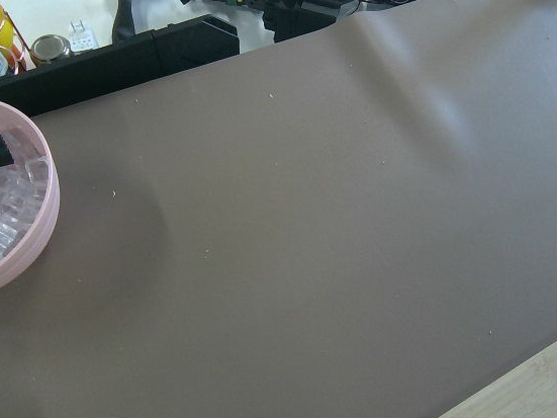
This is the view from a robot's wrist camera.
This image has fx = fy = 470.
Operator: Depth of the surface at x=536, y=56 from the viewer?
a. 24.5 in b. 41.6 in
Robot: a
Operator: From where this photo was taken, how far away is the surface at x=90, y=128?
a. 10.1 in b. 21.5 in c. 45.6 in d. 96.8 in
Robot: b
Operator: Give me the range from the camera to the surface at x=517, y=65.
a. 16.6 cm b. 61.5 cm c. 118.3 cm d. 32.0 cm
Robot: b
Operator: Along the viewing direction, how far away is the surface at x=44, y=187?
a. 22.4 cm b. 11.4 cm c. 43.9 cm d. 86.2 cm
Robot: c
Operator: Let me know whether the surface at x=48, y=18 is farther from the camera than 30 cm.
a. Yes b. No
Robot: a
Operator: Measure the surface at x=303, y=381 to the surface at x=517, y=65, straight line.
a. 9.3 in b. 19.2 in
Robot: b
